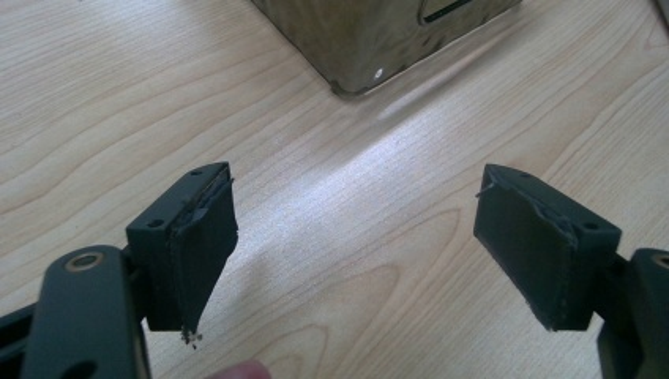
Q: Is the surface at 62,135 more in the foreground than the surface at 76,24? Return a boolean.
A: True
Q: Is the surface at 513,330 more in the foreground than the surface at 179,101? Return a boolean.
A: True
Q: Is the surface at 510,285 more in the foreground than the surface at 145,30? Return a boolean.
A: True
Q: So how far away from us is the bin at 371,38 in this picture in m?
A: 0.14 m
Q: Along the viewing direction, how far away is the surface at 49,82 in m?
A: 0.16 m
